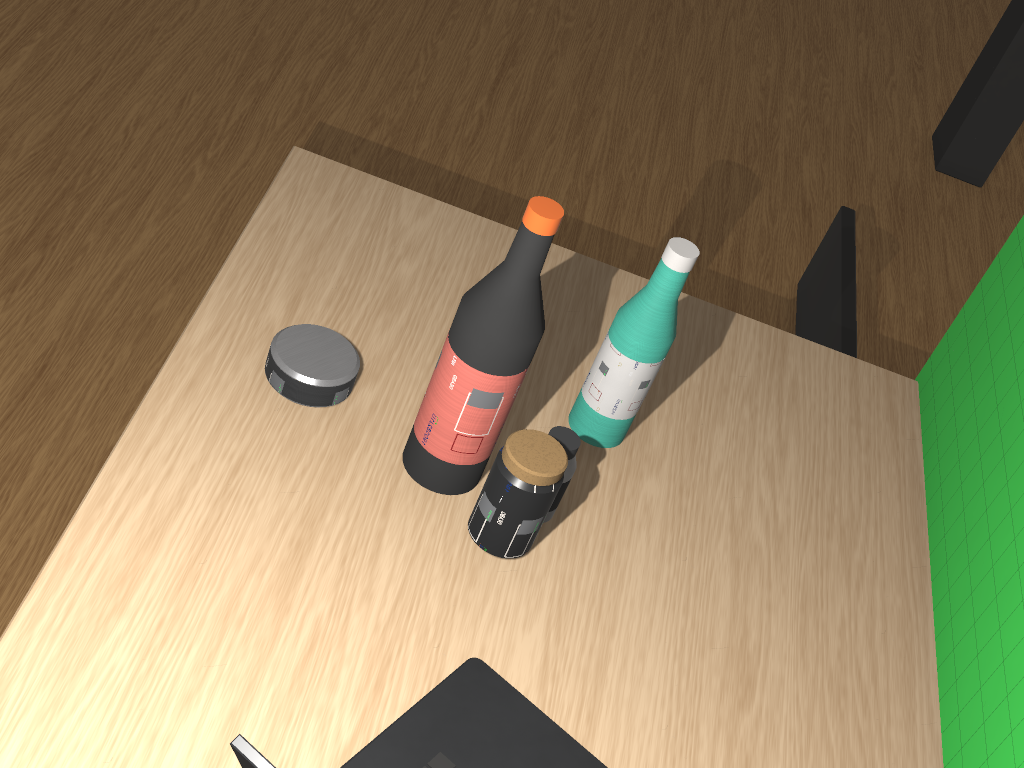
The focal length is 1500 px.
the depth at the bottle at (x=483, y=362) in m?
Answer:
1.26 metres.
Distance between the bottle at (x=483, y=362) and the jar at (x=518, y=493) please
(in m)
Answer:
Close to 0.11 metres.
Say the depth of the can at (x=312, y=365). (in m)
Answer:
That's 1.38 metres.
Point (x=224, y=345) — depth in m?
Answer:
Point (x=224, y=345) sits about 1.42 metres away.
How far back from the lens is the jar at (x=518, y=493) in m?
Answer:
That's 1.27 metres.
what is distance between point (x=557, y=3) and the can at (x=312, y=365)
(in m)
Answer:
Roughly 2.64 metres in a straight line.
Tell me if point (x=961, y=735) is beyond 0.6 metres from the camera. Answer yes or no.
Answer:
Yes
